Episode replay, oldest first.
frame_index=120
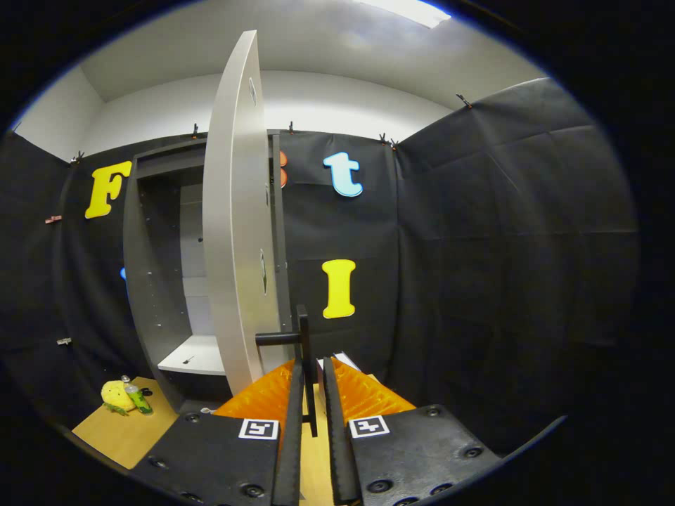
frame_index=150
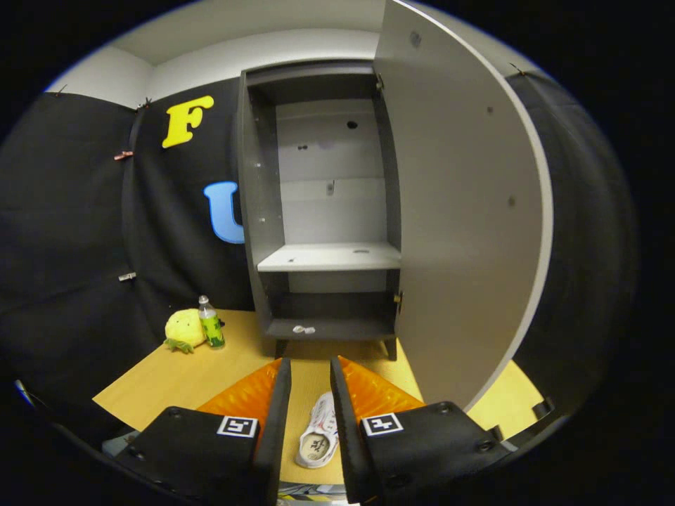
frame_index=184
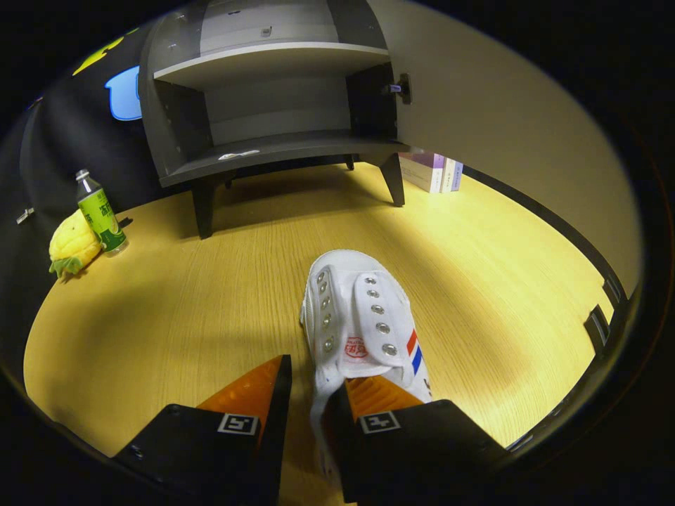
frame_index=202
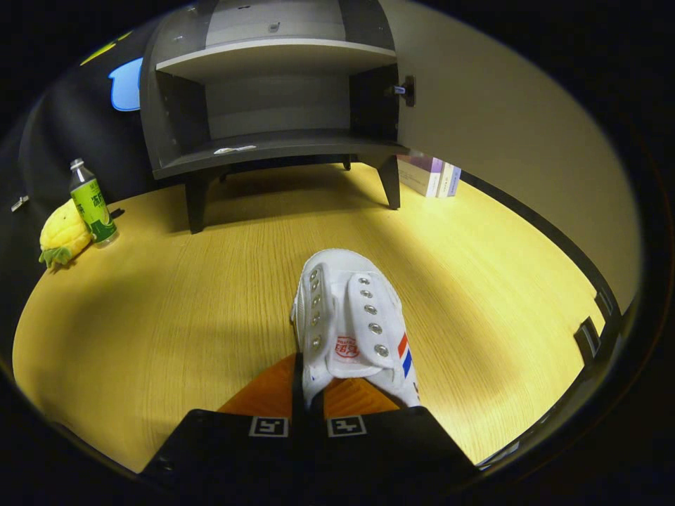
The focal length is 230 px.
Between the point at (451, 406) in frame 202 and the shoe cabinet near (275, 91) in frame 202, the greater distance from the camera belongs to the shoe cabinet near (275, 91) in frame 202.
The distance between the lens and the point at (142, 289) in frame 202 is 192 mm.
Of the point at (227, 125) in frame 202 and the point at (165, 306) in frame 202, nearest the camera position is the point at (165, 306) in frame 202.
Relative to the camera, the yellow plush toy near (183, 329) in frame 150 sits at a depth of 533 mm.
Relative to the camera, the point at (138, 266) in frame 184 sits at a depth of 248 mm.
